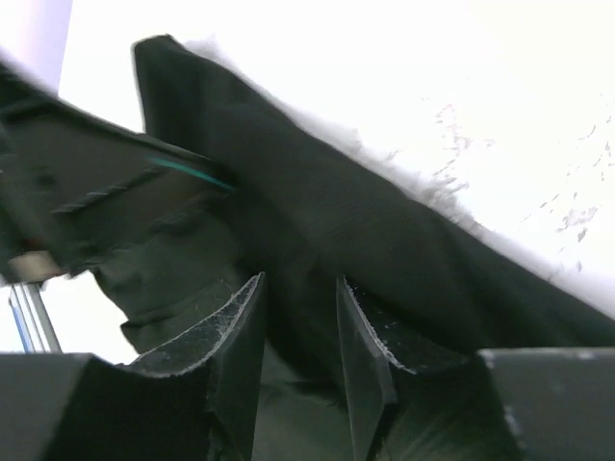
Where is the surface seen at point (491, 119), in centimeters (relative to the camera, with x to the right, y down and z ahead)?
(6.0, -3.6, 12.2)

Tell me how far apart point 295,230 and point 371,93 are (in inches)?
2.54

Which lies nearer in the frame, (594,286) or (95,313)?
(594,286)

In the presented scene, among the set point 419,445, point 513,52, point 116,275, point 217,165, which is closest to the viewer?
point 419,445

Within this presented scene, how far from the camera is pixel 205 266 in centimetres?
21.6

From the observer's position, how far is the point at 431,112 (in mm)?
135

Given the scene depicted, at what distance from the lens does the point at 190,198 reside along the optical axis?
17.4 centimetres

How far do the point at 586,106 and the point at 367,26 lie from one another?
0.283ft

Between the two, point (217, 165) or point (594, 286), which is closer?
point (594, 286)

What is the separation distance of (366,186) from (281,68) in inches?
3.24

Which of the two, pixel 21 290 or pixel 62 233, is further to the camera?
pixel 21 290

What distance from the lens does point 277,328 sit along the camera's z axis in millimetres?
174

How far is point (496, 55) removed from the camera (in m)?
0.121

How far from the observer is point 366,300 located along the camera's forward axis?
0.373 feet

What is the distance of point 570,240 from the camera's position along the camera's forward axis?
108mm

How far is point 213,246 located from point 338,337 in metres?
0.091

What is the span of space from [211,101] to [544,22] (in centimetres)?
15.0

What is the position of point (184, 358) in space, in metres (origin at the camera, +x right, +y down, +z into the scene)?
(-0.024, 0.025, 0.072)

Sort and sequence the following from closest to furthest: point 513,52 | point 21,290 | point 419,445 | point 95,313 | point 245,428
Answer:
point 419,445, point 245,428, point 513,52, point 95,313, point 21,290

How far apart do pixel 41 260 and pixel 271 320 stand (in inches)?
3.72

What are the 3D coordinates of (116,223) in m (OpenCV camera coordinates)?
(-0.079, -0.003, 0.154)

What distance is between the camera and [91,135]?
15.0 centimetres

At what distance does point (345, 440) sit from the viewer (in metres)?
0.153
